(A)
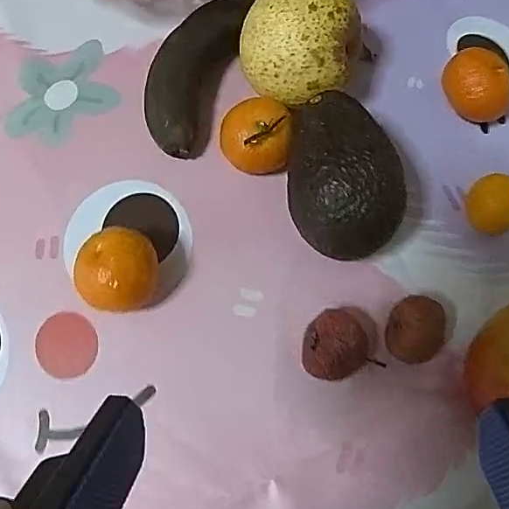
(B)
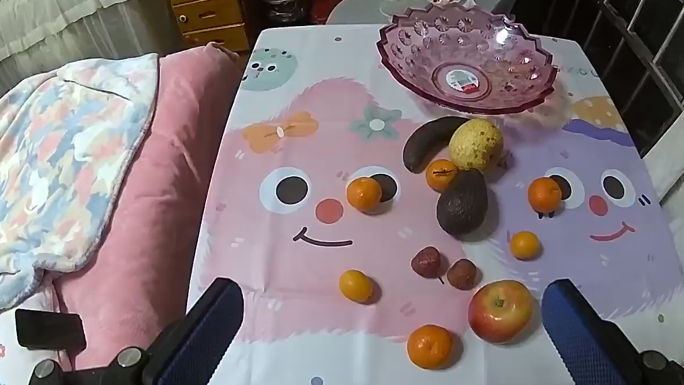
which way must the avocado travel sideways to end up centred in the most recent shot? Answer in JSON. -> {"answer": "left"}
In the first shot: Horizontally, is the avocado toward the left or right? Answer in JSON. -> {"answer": "right"}
